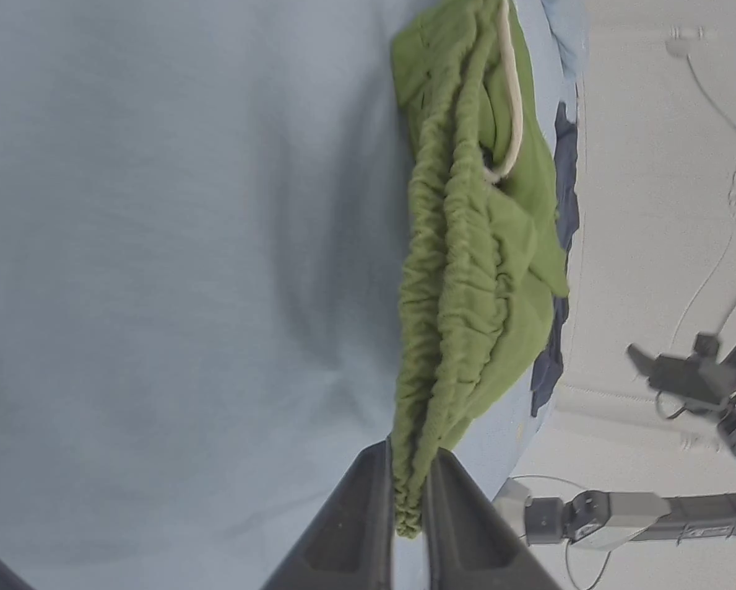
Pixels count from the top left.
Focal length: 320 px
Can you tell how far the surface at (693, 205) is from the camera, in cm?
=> about 62.4 centimeters
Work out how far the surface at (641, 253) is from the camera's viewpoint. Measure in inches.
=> about 28.5 inches
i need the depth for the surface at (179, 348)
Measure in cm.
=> about 7.9 centimeters
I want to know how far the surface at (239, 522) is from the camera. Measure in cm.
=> about 9.5 centimeters
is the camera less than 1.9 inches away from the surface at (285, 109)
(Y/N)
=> N
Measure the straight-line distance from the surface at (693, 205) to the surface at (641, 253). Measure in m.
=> about 0.226 meters
